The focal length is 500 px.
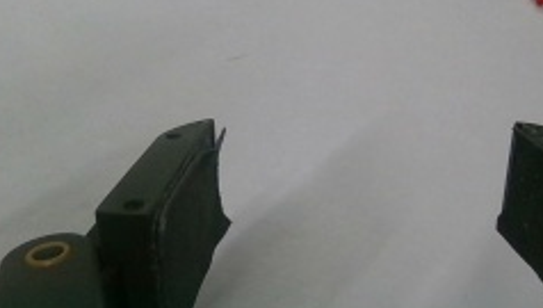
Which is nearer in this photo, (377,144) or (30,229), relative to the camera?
(30,229)

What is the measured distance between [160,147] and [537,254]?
0.07 m

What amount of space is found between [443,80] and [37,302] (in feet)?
0.47

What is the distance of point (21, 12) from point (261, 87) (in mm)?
75

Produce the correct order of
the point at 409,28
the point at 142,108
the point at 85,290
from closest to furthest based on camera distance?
the point at 85,290 < the point at 142,108 < the point at 409,28

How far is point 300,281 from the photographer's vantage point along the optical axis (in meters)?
0.12

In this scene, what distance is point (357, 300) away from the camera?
125 mm

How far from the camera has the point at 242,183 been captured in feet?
0.45

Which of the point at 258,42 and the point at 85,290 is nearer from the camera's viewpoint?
the point at 85,290

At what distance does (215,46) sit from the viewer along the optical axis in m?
0.16

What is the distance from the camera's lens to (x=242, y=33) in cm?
16.3

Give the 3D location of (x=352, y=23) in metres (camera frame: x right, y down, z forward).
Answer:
(0.029, -0.046, 0.174)

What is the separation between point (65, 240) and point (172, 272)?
0.051ft

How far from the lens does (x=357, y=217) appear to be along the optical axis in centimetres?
13.7

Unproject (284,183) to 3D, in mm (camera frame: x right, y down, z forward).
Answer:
(4, 8, 139)

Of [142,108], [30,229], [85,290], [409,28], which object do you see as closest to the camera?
[85,290]

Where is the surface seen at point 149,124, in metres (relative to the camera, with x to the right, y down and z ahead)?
(-0.034, -0.008, 0.141)

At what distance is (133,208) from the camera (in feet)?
0.23

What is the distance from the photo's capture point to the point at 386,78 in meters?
0.16

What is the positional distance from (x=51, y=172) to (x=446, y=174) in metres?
0.11

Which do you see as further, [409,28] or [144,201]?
[409,28]

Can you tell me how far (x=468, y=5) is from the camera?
0.19 meters

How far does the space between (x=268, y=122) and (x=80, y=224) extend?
0.188 feet
